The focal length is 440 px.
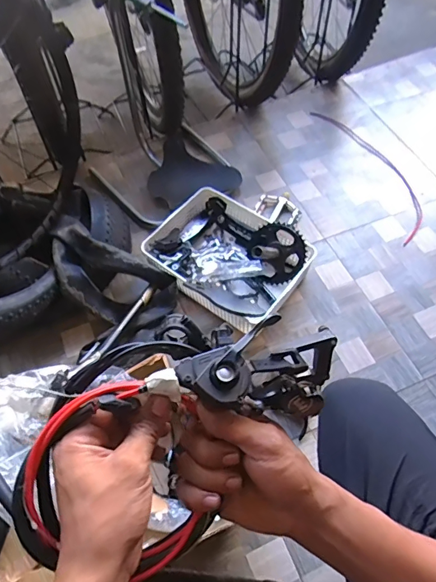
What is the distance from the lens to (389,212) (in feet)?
3.772

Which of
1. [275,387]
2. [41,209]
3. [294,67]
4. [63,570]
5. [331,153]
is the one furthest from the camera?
[294,67]

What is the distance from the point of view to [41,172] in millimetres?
1287

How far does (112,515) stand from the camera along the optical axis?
10.93 inches

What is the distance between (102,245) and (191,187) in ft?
1.124

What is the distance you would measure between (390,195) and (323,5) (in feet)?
2.247

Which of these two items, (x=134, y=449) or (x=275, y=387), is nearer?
(x=134, y=449)

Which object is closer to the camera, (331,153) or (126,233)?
(126,233)

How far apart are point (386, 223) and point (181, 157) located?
1.867ft

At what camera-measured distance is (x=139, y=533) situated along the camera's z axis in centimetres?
28.8

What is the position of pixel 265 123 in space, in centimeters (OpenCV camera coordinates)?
(14.3, -50.6, 132.4)

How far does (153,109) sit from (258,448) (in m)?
1.250

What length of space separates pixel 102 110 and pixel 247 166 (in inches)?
24.24

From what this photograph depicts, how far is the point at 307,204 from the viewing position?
45.29 inches

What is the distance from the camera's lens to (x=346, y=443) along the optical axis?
55.5cm

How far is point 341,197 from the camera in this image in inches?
46.06

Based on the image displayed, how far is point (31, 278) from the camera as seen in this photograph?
0.880 metres

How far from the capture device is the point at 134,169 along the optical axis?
1.213 meters

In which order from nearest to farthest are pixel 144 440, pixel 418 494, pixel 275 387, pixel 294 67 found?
pixel 144 440 → pixel 275 387 → pixel 418 494 → pixel 294 67

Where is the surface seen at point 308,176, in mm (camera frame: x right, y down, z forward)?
(250, -317, 1211)

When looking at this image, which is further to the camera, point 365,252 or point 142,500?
point 365,252

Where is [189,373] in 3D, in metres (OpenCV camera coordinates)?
(-0.021, 0.062, 0.329)

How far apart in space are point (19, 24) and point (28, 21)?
0.023 metres
